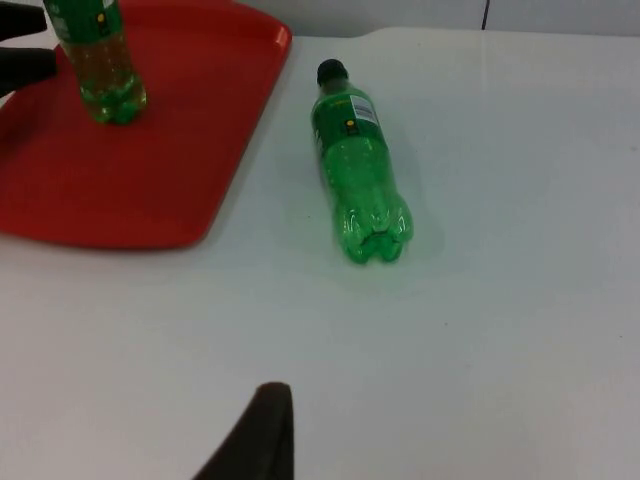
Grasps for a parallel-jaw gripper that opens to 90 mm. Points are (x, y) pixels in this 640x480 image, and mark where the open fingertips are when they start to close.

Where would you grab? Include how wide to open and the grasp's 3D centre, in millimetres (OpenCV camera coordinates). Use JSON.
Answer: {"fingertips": [[310, 178], [401, 165]], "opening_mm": 80, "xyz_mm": [32, -74, 523]}

